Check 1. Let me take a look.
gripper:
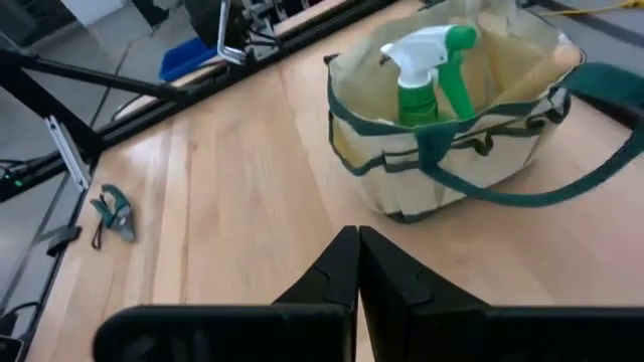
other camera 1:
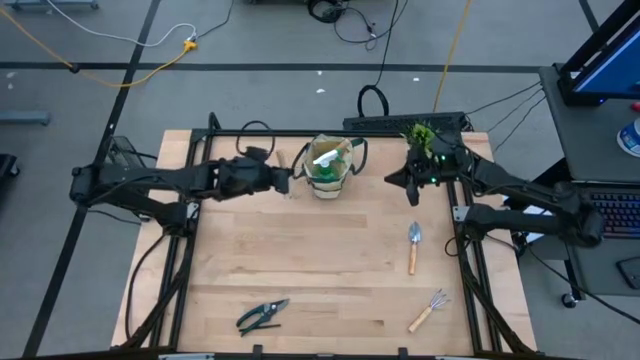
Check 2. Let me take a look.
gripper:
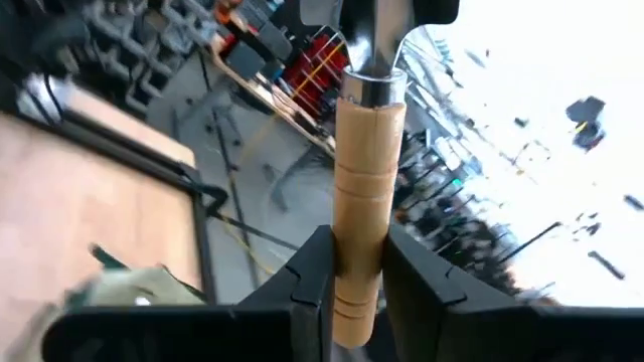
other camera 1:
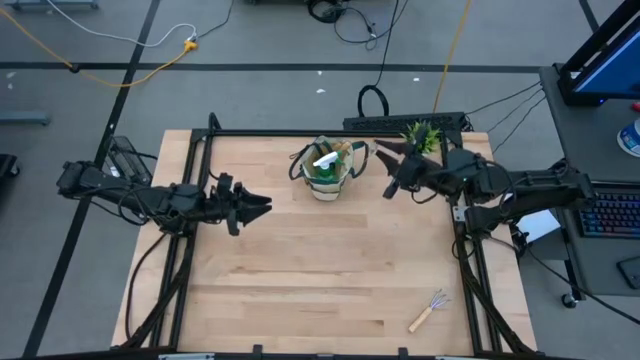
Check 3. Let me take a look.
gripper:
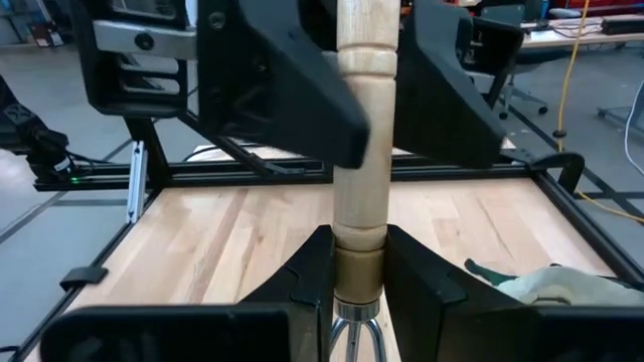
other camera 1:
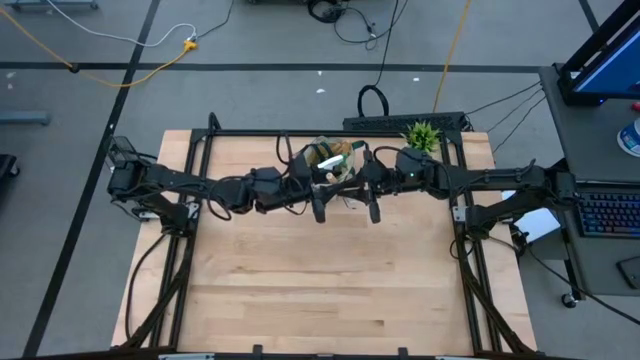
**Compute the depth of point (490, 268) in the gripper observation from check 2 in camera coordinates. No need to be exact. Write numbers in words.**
One hundred twenty-three inches.

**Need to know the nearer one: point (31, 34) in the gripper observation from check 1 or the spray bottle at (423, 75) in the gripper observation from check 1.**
The spray bottle at (423, 75) in the gripper observation from check 1.

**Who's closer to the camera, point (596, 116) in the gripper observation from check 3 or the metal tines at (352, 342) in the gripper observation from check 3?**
The metal tines at (352, 342) in the gripper observation from check 3.

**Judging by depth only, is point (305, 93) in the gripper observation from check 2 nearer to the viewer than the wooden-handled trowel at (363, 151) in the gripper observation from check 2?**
No.

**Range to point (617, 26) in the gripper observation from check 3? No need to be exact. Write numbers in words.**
Seventy-five inches.

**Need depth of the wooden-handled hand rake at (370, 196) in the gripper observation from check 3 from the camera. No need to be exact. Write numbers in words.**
Four inches.

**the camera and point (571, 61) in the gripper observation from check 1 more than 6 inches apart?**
Yes.

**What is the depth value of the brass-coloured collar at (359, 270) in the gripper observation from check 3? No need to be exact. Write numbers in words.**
Four inches.

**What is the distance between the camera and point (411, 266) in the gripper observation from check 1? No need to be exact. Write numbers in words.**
Three inches.

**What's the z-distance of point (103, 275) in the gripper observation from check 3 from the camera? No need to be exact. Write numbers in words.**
Nineteen inches.

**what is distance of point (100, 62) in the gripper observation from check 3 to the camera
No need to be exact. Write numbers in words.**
Five inches.

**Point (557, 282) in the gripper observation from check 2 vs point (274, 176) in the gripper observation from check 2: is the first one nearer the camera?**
Yes.

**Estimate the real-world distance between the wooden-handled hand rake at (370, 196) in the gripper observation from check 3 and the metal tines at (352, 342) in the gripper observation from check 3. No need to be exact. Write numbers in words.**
Two inches.

